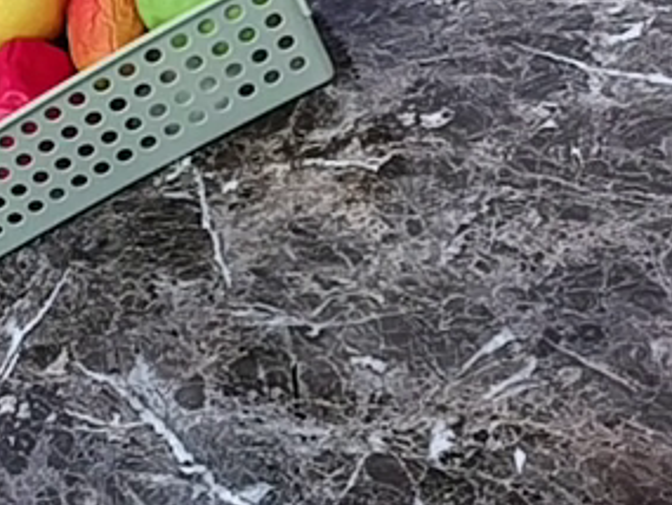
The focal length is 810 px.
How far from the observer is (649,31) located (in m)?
0.371

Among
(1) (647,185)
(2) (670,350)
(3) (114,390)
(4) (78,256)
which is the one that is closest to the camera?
(2) (670,350)

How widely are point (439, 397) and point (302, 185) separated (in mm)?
138

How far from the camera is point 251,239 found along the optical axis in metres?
0.384

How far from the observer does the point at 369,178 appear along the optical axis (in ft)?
1.246

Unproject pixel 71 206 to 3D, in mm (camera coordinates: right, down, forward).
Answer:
(-147, -26, 436)

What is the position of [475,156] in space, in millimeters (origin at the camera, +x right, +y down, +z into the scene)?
(64, -44, 364)

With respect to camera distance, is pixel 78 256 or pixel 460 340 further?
pixel 78 256

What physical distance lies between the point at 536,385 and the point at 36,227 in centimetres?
29.2

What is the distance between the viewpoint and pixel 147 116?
0.407 metres

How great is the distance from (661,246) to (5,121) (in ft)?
1.006

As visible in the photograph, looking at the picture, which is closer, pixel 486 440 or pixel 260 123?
pixel 486 440

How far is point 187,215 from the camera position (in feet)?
1.346

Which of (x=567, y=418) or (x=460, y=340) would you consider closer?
(x=567, y=418)

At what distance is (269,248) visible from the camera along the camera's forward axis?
377 mm

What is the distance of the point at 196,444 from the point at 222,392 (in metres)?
0.025

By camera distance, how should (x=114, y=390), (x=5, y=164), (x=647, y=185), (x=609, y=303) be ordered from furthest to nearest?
(x=5, y=164), (x=114, y=390), (x=647, y=185), (x=609, y=303)

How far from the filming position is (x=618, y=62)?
1.201 feet

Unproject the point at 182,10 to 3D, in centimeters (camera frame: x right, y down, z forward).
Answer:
(-7.3, -11.7, 37.3)

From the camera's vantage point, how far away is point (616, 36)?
0.377 meters

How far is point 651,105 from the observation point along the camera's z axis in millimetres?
345

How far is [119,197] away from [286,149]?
0.102 m

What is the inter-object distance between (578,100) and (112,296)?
9.74 inches
